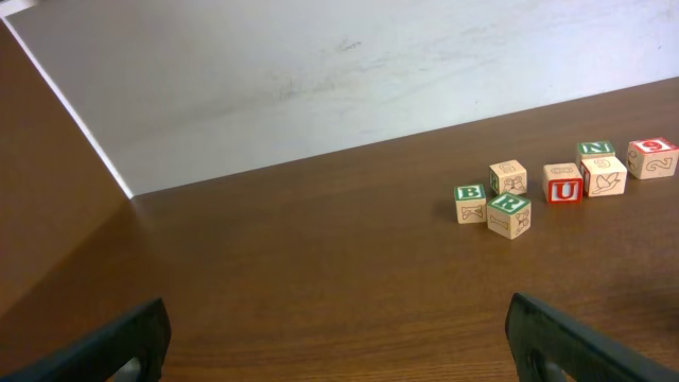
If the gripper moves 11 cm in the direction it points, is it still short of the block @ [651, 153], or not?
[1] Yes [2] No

1

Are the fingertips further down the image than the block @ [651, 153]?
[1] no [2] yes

2

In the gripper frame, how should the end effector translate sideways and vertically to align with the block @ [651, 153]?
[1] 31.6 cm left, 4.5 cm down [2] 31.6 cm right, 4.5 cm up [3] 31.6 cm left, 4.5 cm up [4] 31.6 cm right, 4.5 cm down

4

